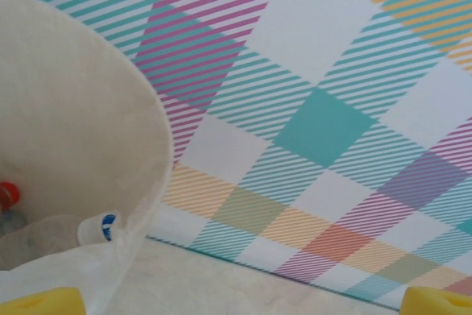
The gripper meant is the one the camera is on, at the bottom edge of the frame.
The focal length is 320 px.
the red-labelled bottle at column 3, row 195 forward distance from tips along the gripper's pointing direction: 25.9 cm
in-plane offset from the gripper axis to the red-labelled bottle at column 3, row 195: left: 27.8 cm, down: 10.1 cm
